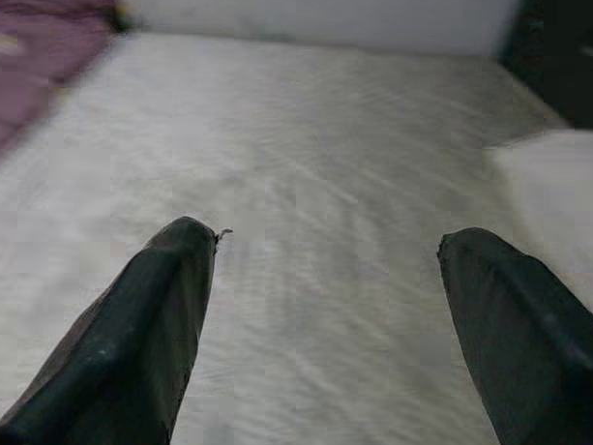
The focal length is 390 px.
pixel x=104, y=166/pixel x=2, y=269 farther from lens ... pixel x=104, y=166
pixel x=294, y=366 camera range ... 18.0 inches
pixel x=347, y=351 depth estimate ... 18.9 inches
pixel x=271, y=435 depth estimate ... 15.7 inches
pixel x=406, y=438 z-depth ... 16.1 inches
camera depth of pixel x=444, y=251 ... 4.1 inches
